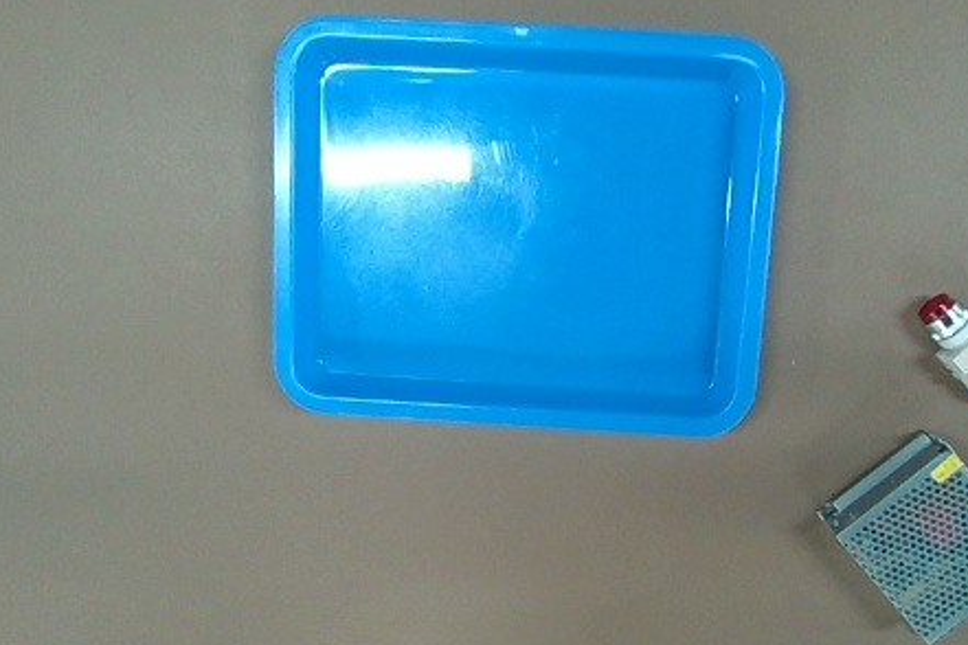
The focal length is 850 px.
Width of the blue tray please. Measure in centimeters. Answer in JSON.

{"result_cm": 33.4}

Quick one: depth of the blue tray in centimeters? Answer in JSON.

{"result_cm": 59.6}

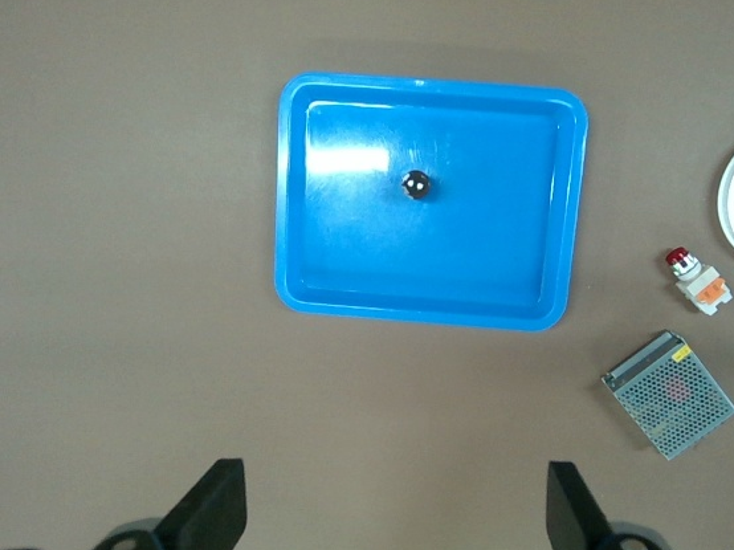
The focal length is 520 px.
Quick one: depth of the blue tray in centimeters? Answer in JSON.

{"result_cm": 60.4}

